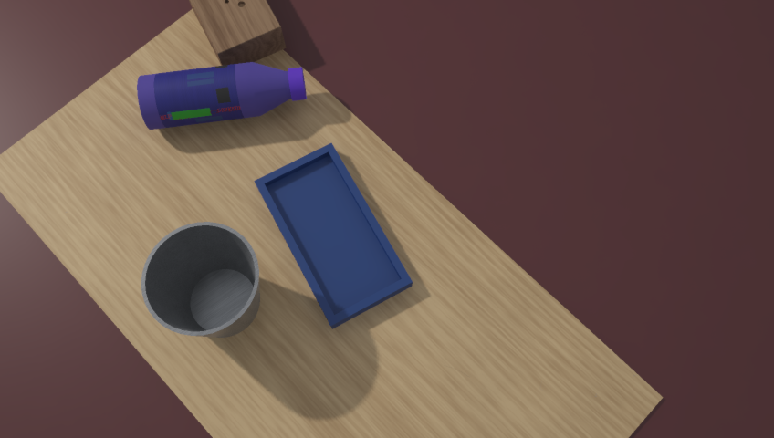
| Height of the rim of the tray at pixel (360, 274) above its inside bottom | 0.8 centimetres |
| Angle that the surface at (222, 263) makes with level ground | 80° |
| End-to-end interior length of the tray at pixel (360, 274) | 13.7 centimetres |
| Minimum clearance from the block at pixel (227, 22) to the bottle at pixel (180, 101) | 1.1 centimetres |
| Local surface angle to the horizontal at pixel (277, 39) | 90° |
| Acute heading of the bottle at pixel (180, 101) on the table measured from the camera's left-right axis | 8° |
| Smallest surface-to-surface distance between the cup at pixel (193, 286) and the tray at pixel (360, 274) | 3.7 centimetres |
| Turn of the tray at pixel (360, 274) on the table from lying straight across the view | 61° |
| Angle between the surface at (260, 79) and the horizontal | 25° |
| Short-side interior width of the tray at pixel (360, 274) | 6.5 centimetres |
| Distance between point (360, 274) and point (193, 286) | 14.5 centimetres |
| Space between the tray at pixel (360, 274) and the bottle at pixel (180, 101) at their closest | 4.9 centimetres |
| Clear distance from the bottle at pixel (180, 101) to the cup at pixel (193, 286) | 12.9 centimetres |
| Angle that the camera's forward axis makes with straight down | 20° |
